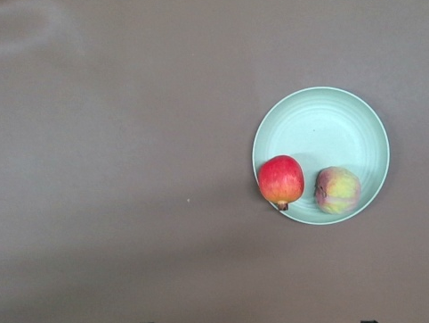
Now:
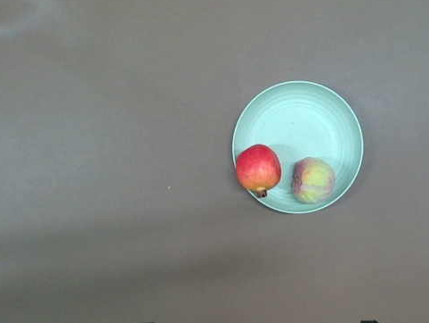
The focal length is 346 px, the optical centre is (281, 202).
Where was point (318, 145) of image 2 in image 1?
[341, 153]
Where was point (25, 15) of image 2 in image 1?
[36, 29]
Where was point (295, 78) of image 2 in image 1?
[315, 82]
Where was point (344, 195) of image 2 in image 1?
[370, 204]
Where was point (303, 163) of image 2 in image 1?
[327, 174]
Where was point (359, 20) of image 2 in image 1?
[382, 19]
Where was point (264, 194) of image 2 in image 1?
[286, 207]
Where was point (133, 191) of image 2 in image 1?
[152, 205]
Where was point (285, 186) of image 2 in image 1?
[308, 195]
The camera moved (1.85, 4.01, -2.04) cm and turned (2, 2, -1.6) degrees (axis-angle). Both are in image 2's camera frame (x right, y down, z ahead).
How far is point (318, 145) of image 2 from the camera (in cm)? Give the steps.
Match in image 1: (341, 153)
Lens distortion: small
Corrected for the turn = (341, 153) rotated by (-2, -2, 1.6) degrees = (330, 167)
Shift in y = 167 - 145 = 22 px
Pixels from centre = 167 - 202 = -35 px
Depth = (focal length * move down - pixels from centre * move ahead) / shift = (346 * 4.01 - (-35) * (-2.04)) / 22 = (1387.46 - 71.4) / 22 = 1316.06 / 22 = 59.8 cm
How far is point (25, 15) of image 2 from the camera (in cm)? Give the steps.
Match in image 1: (36, 29)
Lens distortion: small
Corrected for the turn = (36, 29) rotated by (-2, -2, 1.6) degrees = (27, 33)
Shift in y = 33 - 15 = 18 px
Pixels from centre = 33 - 202 = -169 px
Depth = (focal length * move down - pixels from centre * move ahead) / shift = (346 * 4.01 - (-169) * (-2.04)) / 18 = (1387.46 - 344.76) / 18 = 1042.7 / 18 = 57.9 cm
